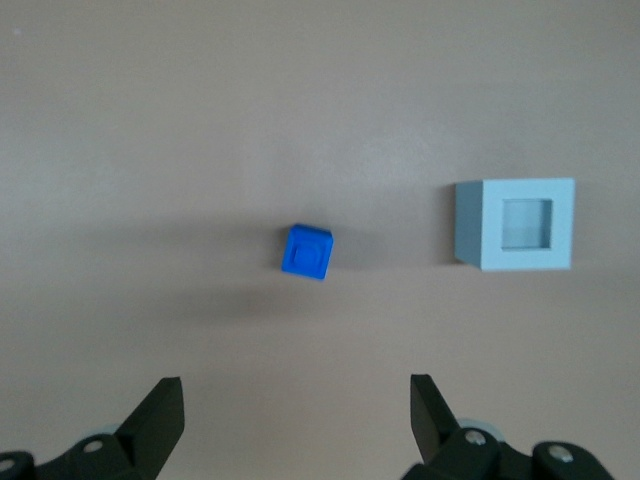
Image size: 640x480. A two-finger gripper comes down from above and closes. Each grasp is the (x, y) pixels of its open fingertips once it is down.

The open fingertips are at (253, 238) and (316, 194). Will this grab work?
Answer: No

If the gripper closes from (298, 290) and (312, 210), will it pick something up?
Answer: Yes

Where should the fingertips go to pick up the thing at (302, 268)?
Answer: [[277, 244], [337, 257]]

